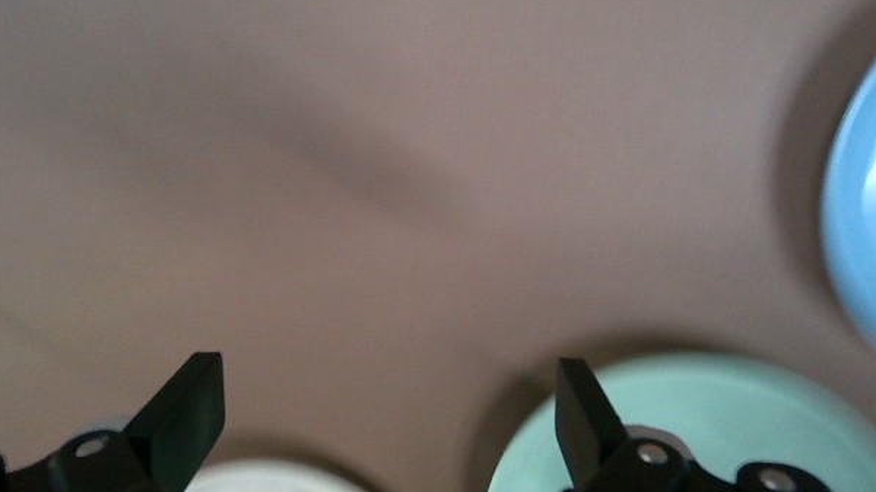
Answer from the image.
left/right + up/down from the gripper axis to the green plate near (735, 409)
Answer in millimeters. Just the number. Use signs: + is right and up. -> [158, -61]
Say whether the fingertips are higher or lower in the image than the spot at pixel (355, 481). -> higher
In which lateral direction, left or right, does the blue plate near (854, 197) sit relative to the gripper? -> right
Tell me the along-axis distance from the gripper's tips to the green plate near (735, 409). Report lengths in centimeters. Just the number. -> 10.0
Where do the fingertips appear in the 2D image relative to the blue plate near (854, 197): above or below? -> below
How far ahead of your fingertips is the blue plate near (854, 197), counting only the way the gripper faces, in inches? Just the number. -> 3.6
